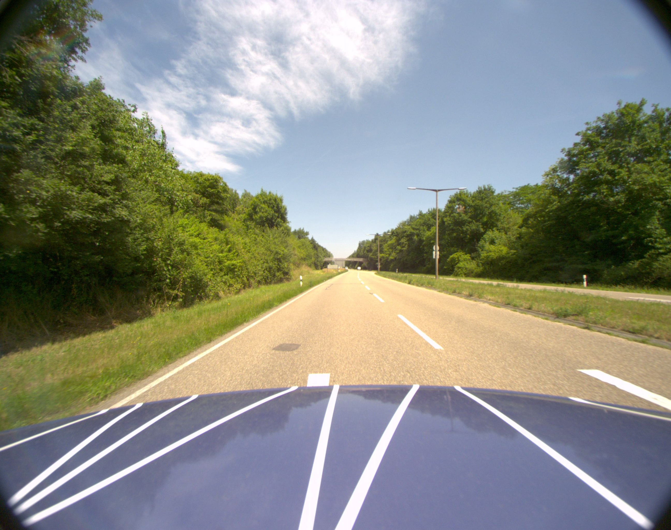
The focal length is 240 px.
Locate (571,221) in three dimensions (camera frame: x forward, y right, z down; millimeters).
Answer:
(20831, 20788, -4076)

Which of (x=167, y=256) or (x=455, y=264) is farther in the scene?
(x=455, y=264)

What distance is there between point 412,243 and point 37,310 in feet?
198

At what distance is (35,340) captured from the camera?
223 inches

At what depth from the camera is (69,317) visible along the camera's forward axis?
22.5 ft

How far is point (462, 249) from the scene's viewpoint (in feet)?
153

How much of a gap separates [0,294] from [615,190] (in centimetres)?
3626

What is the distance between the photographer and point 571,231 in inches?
946

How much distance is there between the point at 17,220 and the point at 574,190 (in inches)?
1186

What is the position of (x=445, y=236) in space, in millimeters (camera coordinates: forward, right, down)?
(49854, 22962, -6529)

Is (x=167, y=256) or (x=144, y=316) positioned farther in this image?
(x=167, y=256)

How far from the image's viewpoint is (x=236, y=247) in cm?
1655

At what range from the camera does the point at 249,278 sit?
1792 centimetres

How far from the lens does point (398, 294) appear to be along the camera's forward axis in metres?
13.9

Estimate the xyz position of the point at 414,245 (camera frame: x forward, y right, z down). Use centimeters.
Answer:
(5782, 1903, -531)

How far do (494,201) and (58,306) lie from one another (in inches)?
1891

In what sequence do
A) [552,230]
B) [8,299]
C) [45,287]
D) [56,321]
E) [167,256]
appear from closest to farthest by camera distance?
[8,299], [56,321], [45,287], [167,256], [552,230]

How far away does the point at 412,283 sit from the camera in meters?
20.2

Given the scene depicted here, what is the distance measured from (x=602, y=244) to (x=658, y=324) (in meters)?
23.2

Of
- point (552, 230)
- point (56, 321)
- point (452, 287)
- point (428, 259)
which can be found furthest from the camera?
point (428, 259)

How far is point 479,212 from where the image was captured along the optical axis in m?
42.1

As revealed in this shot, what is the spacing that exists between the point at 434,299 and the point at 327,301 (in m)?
5.33

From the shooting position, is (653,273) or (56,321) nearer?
(56,321)
